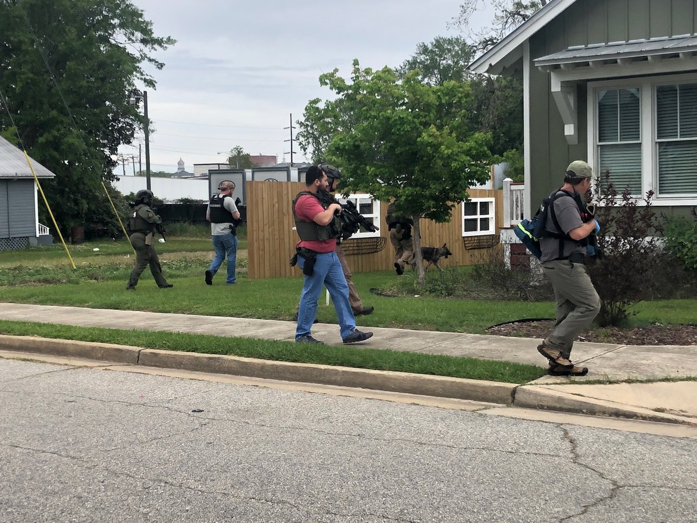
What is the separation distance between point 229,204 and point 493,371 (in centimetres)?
820

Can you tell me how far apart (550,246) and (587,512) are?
309cm

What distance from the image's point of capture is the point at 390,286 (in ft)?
46.1

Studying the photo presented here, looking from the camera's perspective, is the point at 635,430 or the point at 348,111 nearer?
the point at 635,430

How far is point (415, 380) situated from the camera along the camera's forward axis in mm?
7082

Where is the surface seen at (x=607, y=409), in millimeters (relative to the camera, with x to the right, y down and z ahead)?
(2017, 1150, 6160)

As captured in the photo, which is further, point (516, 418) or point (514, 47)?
point (514, 47)

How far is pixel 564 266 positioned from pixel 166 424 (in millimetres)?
3535

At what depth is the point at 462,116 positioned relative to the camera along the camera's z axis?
13.4m

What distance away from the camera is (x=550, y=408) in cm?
640

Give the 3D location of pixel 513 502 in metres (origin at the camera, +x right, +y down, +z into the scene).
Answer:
(0.90, 1.32, 4.34)

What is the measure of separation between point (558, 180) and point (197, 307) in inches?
241

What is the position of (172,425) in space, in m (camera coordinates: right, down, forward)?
(-1.35, 1.26, 6.09)

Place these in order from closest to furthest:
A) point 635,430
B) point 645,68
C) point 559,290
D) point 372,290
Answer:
point 635,430
point 559,290
point 645,68
point 372,290

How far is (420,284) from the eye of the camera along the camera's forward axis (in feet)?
44.3

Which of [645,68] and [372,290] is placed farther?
[372,290]

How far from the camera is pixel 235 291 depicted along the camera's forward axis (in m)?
13.6

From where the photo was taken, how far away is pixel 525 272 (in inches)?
481

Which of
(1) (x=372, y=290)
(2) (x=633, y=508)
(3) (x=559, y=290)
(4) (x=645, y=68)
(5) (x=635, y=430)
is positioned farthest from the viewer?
(1) (x=372, y=290)

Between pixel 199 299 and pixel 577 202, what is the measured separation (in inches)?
293

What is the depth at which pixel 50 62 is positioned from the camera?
36.1 meters

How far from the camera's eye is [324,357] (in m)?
7.91

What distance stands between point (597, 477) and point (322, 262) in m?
4.26
